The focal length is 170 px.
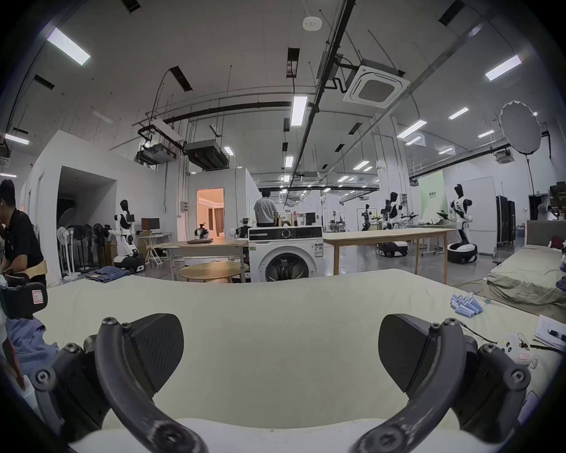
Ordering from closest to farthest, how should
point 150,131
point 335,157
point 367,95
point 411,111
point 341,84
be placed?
point 367,95 → point 341,84 → point 150,131 → point 411,111 → point 335,157

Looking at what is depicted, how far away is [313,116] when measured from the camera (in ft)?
12.617

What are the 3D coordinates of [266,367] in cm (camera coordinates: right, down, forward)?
(-3.2, 28.2, 27.4)

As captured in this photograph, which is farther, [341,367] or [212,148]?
[212,148]

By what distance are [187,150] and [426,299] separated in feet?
19.794

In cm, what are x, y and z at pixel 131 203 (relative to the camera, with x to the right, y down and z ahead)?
(-449.6, -71.4, 388.4)

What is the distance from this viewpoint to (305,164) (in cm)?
815.4

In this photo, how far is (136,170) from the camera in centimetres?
402.4

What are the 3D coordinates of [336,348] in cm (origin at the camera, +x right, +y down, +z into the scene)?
(12.2, 27.6, 32.2)

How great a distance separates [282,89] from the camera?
3.526 m

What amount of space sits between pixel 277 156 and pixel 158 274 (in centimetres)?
693.8

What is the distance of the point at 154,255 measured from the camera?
4.023 m

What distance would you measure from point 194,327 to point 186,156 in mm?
7045

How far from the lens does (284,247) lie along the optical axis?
132.1 centimetres

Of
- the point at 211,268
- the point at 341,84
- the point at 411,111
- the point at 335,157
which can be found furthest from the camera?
the point at 335,157

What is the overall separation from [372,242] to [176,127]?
699.6 cm

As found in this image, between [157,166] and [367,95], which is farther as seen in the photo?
[157,166]

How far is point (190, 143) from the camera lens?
4.627m

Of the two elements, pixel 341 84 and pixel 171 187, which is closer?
pixel 341 84

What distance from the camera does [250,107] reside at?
3.434 m

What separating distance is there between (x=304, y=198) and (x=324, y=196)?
871mm

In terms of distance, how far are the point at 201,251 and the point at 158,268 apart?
307.0 centimetres

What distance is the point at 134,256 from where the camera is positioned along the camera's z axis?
2685 mm
